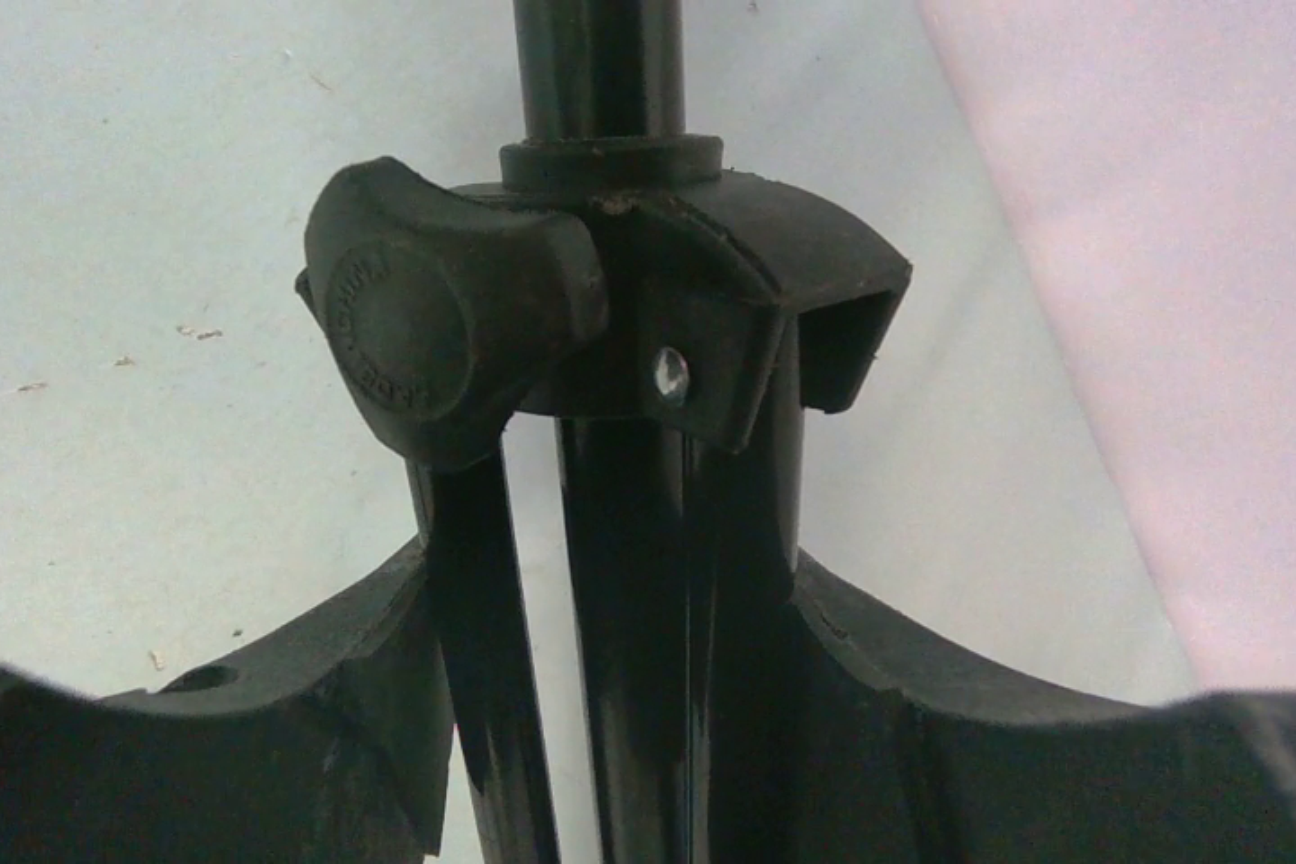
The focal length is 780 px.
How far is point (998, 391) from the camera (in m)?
0.337
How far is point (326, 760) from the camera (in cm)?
6.2
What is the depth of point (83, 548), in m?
0.145
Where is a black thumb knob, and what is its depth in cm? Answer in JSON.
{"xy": [449, 287], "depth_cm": 6.1}
